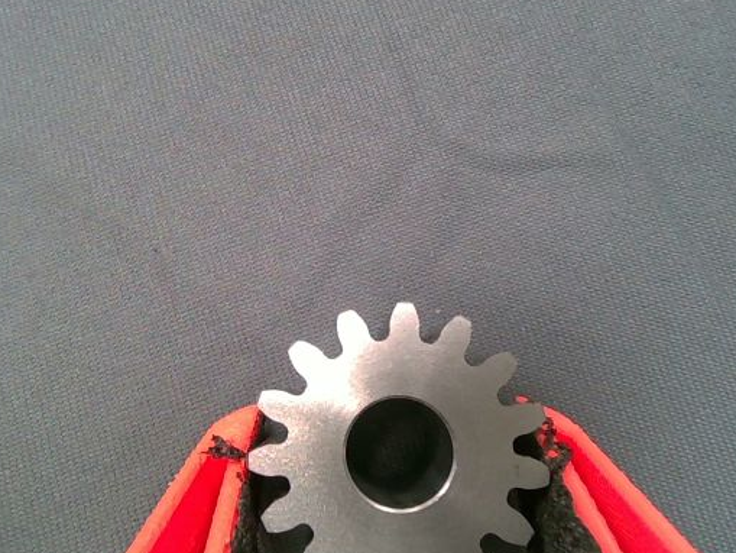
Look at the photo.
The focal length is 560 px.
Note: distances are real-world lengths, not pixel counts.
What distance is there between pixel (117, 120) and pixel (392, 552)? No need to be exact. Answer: Roughly 9 cm.
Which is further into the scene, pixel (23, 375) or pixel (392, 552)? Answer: Pixel (23, 375), I'd say.
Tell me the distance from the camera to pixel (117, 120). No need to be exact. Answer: Looks like 11 cm.
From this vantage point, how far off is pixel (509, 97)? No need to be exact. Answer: Around 11 cm.
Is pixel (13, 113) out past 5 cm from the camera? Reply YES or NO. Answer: YES.
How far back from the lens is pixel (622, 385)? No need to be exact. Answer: Roughly 11 cm.
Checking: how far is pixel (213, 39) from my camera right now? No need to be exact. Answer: About 11 cm.
